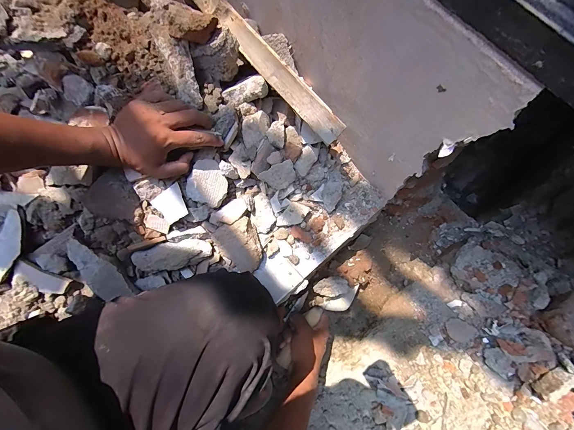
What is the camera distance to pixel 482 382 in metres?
0.481

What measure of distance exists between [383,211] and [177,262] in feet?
1.541

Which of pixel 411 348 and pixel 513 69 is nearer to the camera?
pixel 513 69

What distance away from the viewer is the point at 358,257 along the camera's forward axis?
25.29 inches

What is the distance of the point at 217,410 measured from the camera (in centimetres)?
29.7

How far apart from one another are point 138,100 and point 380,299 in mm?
634

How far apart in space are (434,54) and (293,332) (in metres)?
0.512

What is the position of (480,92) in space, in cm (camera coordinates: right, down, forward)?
(18.9, -12.0, 26.8)

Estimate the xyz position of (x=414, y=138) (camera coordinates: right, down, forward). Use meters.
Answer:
(0.178, -0.106, 0.381)

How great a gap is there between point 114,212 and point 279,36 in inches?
16.01

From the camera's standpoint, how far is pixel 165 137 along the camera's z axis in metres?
0.418

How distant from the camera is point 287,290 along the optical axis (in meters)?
0.537

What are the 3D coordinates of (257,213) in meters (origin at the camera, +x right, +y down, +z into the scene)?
(-0.057, -0.004, 0.525)

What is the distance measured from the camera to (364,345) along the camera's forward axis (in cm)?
57.1

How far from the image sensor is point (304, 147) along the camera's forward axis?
0.535m

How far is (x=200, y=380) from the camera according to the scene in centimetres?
27.7

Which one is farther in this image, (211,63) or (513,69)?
(211,63)

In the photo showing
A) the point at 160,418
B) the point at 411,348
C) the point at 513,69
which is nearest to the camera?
the point at 513,69

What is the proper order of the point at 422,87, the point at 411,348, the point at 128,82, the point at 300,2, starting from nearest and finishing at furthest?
1. the point at 422,87
2. the point at 300,2
3. the point at 128,82
4. the point at 411,348

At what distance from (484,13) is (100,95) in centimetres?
48.4

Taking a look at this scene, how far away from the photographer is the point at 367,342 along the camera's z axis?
22.55 inches

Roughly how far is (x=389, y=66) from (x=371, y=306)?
521 mm
